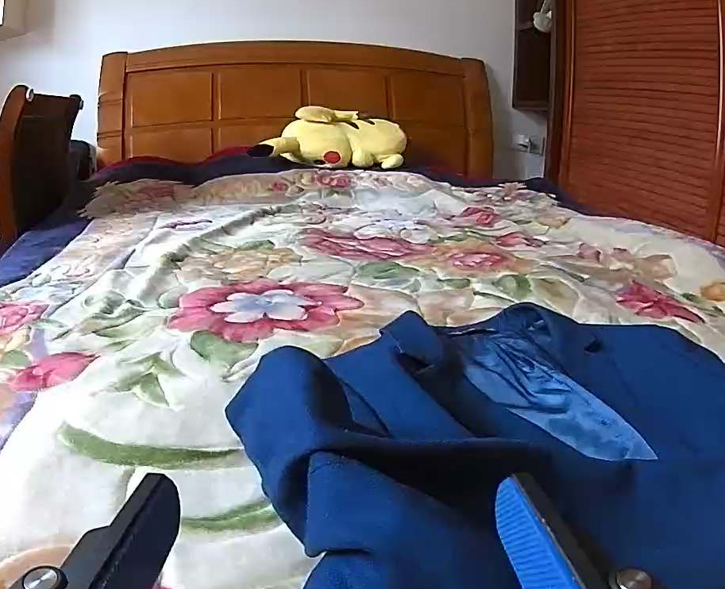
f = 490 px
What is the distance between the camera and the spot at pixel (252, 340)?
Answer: 42.4 centimetres
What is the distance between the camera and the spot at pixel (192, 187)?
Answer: 123.8 centimetres
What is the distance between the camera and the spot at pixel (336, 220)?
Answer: 100.2 centimetres
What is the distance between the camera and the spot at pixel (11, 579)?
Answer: 15.6 centimetres
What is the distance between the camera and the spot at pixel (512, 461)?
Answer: 20.9 centimetres
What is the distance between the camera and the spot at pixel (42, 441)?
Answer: 26.0 centimetres
